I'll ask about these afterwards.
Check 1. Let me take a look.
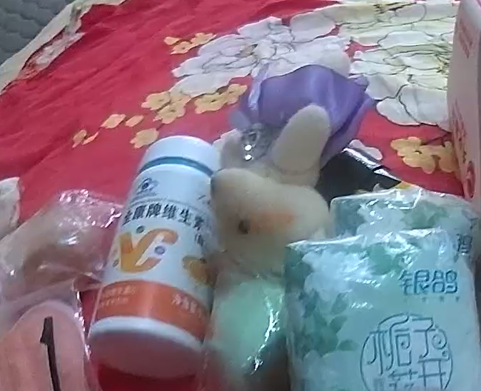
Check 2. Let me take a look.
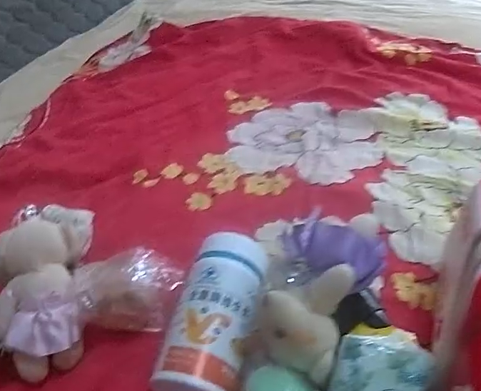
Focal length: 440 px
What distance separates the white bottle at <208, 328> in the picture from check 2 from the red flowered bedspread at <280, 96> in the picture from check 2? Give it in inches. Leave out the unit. 14.1
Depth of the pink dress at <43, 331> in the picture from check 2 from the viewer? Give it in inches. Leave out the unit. 9.8
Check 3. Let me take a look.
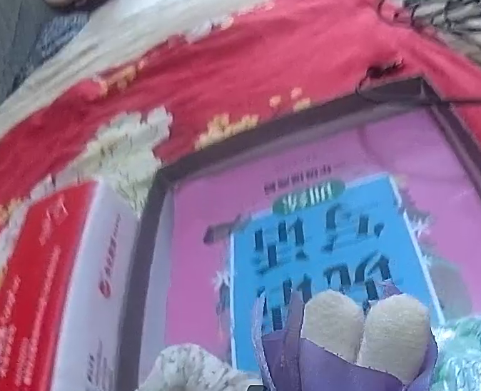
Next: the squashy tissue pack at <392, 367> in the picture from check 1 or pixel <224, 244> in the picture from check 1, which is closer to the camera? squashy tissue pack at <392, 367> in the picture from check 1
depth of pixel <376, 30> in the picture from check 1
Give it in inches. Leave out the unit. 14.0
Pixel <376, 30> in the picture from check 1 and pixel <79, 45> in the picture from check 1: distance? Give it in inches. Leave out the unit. 17.0
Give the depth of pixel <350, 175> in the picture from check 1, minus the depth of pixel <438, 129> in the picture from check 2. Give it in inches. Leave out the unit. -10.5
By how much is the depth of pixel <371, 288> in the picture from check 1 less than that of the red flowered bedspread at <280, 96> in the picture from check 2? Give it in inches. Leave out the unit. 16.8
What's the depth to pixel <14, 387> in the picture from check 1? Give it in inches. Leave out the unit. 5.8
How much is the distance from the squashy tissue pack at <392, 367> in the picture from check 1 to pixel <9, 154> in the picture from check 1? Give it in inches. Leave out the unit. 15.7
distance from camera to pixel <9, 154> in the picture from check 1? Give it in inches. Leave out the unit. 15.1
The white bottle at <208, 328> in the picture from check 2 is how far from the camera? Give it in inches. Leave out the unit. 9.3
